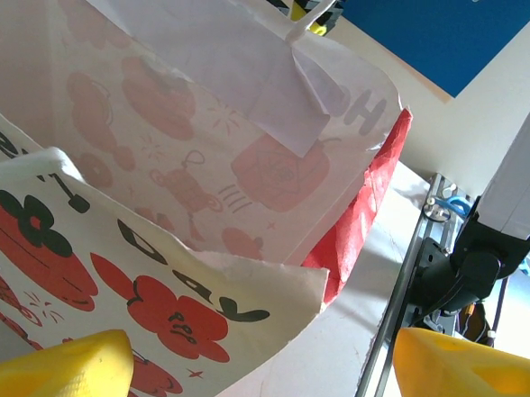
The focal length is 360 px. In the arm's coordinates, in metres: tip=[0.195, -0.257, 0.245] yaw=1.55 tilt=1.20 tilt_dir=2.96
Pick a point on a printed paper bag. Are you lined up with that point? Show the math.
Printed paper bag: pixel (67, 265)
Where the gripper would land if it went straight down: (262, 347)
Offset right in the picture ≈ -0.058 m
Offset up in the picture ≈ 0.031 m
Picture right, in the arm's axes = (cos(yaw), sin(yaw)) = (cos(1.55), sin(1.55)) = (0.021, 1.000)
Picture up, in the arm's axes = (-sin(yaw), cos(yaw)) = (-1.000, 0.021)
Move = offset right × picture right + offset up × picture up = -0.058 × (0.021, 1.000) + 0.031 × (-1.000, 0.021) = (-0.032, -0.057) m
Goal = tip + move = (0.195, -0.257) + (-0.032, -0.057) = (0.163, -0.314) m
Distance to move = √((-0.032)² + (-0.057)²) = 0.065 m
Lined up (within 0.02 m)? 0.065 ≥ 0.02, so no
